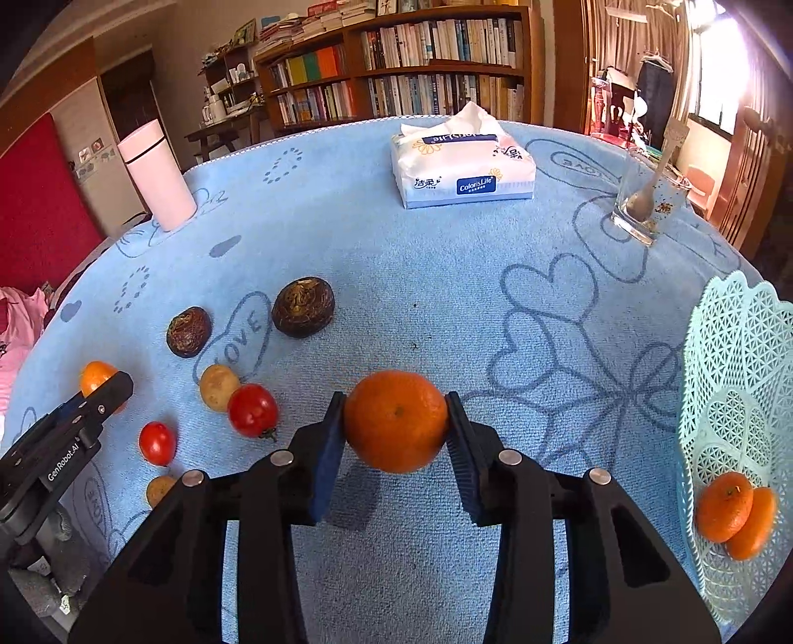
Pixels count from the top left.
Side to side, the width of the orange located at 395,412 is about 4 centimetres.
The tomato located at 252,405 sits 14 centimetres from the camera.
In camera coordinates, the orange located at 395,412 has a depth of 10 centimetres.
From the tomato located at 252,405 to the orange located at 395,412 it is 8 centimetres.
